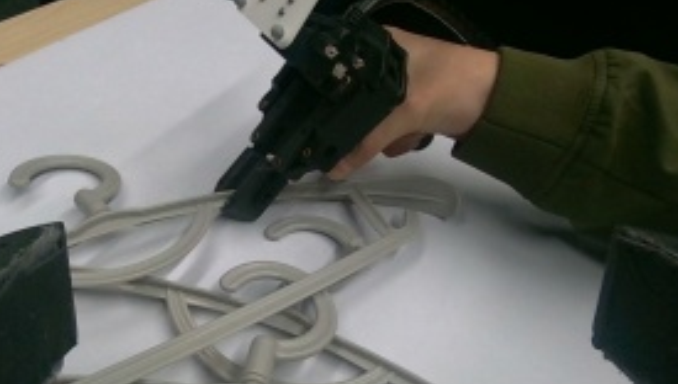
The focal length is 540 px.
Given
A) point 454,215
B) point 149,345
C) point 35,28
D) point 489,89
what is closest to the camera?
point 149,345

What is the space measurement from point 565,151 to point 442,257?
9.7 centimetres

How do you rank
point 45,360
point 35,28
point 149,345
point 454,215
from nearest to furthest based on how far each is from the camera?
point 45,360 < point 149,345 < point 454,215 < point 35,28

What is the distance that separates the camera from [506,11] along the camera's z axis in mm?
817

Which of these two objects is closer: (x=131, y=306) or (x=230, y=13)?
(x=131, y=306)

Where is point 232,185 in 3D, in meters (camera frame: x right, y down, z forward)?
(-0.065, -0.004, 0.322)

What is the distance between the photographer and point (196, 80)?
44.7 cm

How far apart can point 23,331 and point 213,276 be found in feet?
0.763

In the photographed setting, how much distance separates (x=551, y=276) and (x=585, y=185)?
0.065 m

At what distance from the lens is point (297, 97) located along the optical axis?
31.6 cm

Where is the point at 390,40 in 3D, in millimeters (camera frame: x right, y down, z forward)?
(26, -80, 287)

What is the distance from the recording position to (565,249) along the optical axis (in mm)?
387

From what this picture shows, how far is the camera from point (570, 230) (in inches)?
15.94

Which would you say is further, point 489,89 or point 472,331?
point 489,89

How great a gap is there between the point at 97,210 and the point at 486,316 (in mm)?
236

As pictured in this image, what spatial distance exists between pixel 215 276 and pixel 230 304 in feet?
0.089

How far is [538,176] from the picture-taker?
0.344m

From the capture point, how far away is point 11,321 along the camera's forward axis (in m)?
0.064

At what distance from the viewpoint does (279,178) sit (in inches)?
12.35

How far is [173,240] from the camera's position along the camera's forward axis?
0.309 metres

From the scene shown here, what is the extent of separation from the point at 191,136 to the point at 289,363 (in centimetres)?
19.6

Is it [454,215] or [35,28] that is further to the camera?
[35,28]

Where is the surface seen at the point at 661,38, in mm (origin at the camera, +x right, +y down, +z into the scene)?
(419, -201, 746)
